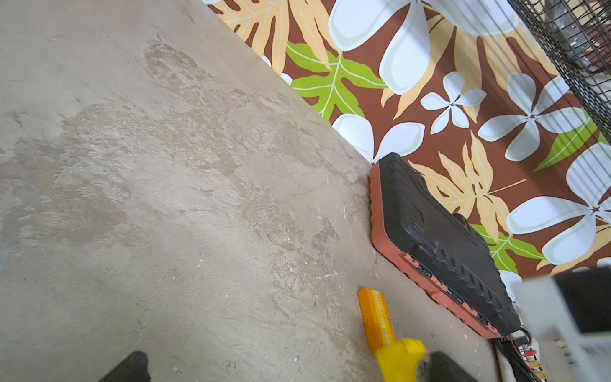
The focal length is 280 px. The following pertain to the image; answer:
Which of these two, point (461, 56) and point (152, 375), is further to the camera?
point (461, 56)

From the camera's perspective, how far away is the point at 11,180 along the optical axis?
153 mm

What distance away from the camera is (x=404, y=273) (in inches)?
15.38

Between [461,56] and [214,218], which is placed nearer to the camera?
[214,218]

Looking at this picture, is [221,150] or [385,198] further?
[385,198]

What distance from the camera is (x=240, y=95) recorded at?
0.38m

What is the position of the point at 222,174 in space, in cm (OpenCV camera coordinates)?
(-8.2, -1.5, 27.3)

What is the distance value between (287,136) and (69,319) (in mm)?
313

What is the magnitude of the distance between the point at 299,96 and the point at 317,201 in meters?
0.24

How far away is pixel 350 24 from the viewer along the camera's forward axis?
48.8 cm

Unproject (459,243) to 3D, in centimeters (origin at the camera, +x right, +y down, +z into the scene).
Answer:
(23.3, 7.6, 43.9)

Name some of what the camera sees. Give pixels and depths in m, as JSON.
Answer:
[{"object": "black tool case", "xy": [440, 240], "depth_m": 0.390}, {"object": "yellow block", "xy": [402, 370], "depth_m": 0.205}, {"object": "orange block", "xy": [376, 318], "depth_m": 0.280}]

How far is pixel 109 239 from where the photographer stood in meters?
0.17

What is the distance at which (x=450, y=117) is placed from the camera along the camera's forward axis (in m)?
0.53

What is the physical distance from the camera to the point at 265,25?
511mm

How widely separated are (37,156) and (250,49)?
38.5 cm

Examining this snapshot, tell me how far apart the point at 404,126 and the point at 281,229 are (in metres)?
0.37

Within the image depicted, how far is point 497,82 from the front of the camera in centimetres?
49.5
